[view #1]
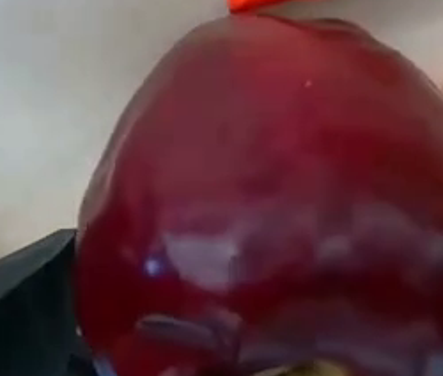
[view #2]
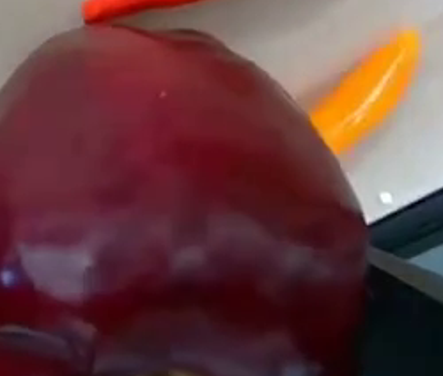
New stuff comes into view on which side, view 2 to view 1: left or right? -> left
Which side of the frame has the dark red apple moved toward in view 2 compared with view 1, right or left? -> left
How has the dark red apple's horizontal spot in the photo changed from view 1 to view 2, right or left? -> left
